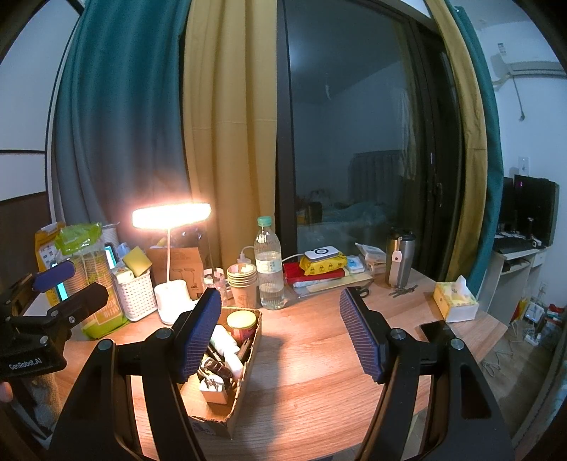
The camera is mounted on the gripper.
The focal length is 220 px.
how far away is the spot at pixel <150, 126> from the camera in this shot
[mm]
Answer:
~514 mm.
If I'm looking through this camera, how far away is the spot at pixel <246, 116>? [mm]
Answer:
~570 mm.
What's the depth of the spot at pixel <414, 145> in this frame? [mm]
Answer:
~1001 mm.
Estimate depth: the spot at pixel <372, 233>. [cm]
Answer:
~100 cm.
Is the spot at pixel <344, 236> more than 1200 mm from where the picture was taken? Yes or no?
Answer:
No.
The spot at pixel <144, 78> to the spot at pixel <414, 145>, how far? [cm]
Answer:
~131 cm.
